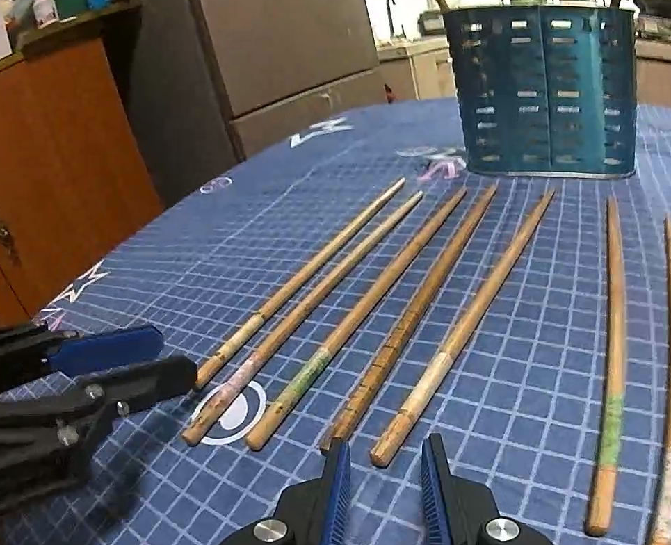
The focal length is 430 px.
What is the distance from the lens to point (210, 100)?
2.673 ft

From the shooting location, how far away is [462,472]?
0.121 metres

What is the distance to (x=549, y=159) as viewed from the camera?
298mm

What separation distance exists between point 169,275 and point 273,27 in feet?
2.423

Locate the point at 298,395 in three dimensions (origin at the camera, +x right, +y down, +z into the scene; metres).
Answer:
(-0.015, 0.049, 0.168)

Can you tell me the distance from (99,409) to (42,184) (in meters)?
0.807

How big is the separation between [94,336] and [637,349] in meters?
0.242

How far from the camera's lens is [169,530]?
0.415 ft

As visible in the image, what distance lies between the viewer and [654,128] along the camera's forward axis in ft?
1.245

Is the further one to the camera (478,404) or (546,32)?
(546,32)

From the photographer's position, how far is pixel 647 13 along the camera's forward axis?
4.267 feet

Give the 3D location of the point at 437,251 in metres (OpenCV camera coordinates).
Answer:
(0.058, -0.013, 0.243)

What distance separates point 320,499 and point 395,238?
0.201 m

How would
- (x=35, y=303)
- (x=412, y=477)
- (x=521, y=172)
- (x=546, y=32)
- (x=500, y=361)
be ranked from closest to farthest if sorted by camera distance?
(x=412, y=477) < (x=500, y=361) < (x=546, y=32) < (x=521, y=172) < (x=35, y=303)

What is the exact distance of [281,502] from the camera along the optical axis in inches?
3.43

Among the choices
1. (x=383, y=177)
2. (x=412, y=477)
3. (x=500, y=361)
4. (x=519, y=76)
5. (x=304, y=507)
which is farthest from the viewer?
(x=383, y=177)

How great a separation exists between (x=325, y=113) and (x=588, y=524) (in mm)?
1011

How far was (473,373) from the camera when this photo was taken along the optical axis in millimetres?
155

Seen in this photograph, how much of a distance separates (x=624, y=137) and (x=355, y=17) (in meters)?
0.984

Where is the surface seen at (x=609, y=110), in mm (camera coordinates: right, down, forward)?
(197, -130, 256)

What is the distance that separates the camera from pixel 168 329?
24.9 centimetres

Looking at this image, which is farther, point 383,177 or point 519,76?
point 383,177

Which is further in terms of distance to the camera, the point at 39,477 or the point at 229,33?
the point at 229,33
